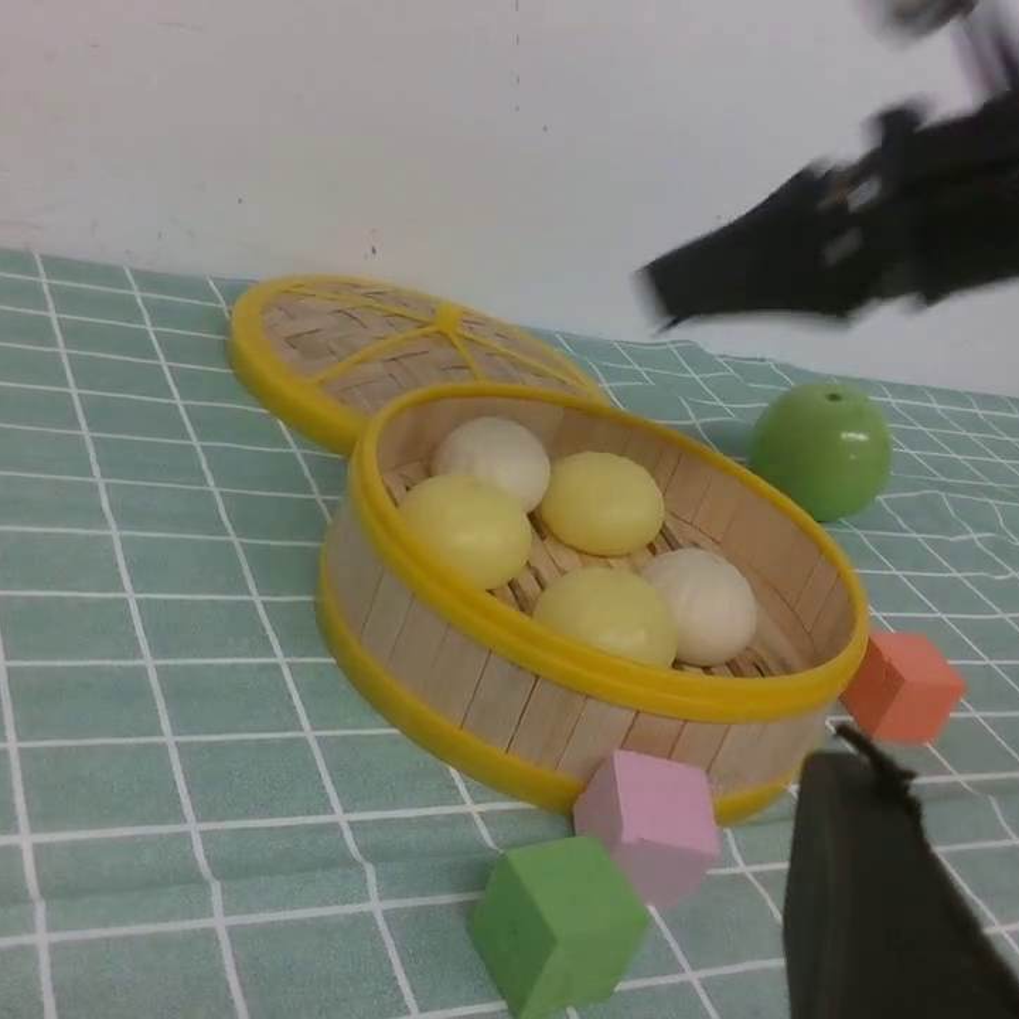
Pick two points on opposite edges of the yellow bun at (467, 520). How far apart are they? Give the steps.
Physical span ≈ 5.1 cm
Edge pixels: (427, 480), (519, 572)
Apparent span = √((519 − 427)² + (572 − 480)²) = 130 px
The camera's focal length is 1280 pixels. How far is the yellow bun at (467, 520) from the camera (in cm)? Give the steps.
Depth = focal length × physical span / apparent span = 1280 × 5.1 / 130 = 50.2 cm
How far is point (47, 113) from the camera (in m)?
0.676
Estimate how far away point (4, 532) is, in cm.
48.1
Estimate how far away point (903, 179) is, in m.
0.433
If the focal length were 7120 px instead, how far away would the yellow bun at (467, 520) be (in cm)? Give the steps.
Depth = focal length × physical span / apparent span = 7120 × 5.1 / 130 = 279.3 cm
